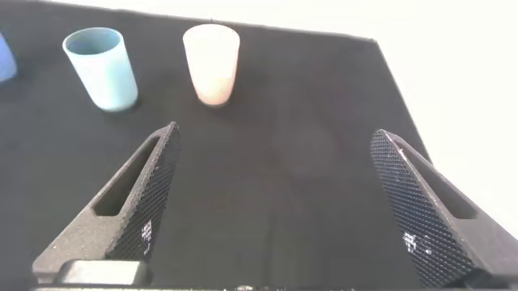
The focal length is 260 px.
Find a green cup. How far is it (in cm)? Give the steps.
Location: (101, 66)
Edges: (79, 76), (130, 61)
Size in pixels = sqrt((130 - 79)^2 + (76 - 61)^2) = 53 px
Real size ≈ 6.9 cm
Depth = focal length * real size / size in pixels = 260 * 6.9 / 53 = 33.8 cm
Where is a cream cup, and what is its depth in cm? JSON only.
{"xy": [212, 63], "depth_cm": 36.2}
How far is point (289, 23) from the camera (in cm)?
63.5
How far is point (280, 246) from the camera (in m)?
0.30
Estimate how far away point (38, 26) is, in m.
0.54
